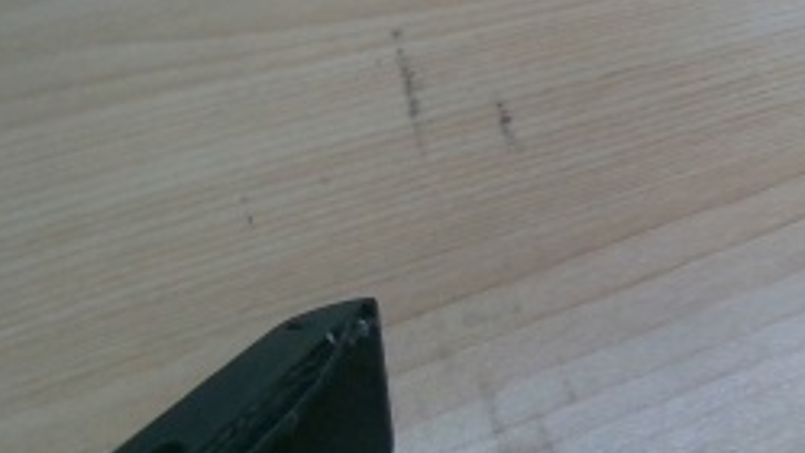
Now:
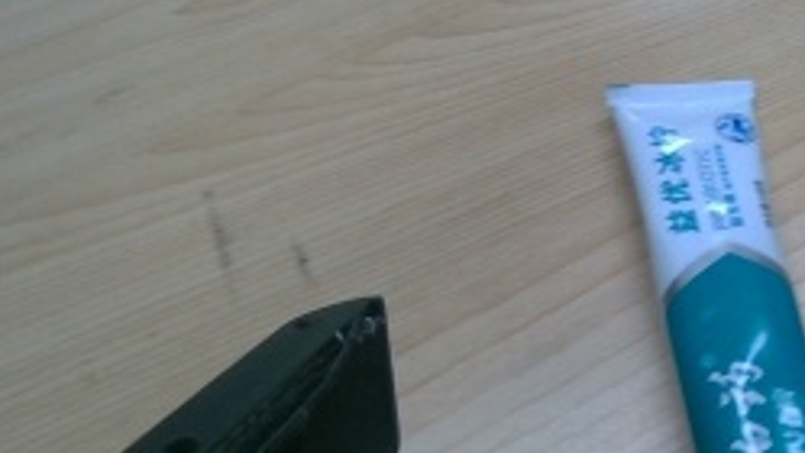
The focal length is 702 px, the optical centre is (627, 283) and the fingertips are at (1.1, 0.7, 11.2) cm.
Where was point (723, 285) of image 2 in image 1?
out of view
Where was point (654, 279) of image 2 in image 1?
out of view
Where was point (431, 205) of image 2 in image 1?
[662, 77]
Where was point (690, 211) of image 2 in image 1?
out of view
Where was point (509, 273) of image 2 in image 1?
[756, 165]
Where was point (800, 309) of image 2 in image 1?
out of view
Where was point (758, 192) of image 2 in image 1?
out of view
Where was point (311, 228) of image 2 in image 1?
[517, 84]
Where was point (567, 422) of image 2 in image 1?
out of view
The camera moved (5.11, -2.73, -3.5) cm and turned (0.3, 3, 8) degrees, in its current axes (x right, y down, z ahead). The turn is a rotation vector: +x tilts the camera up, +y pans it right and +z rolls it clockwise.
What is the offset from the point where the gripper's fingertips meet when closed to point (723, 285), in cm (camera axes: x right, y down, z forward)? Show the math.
Match in image 1: out of view, so can't triangulate
Depth: about 17.6 cm
Right of the camera = (x - centre x) * depth / focal length = (723 - 627) * 17.6 / 702 = 2.4 cm
Down from the camera = (y - centre y) * depth / focal length = (285 - 283) * 17.6 / 702 = 0.1 cm
Offset = (right, down, depth) - fingertips = (2.4, 0.1, 17.6) - (1.1, 0.7, 11.2) = (1.3, -0.6, 6.4) cm
Between the fingers? no
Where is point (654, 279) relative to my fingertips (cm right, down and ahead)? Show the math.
Match in image 1: out of view, so can't triangulate
Depth: about 18.6 cm
Right of the camera = (x - centre x) * depth / focal length = (654 - 627) * 18.6 / 702 = 0.7 cm
Down from the camera = (y - centre y) * depth / focal length = (279 - 283) * 18.6 / 702 = -0.1 cm
Offset = (right, down, depth) - fingertips = (0.7, -0.1, 18.6) - (1.1, 0.7, 11.2) = (-0.4, -0.8, 7.4) cm
Between the fingers? no
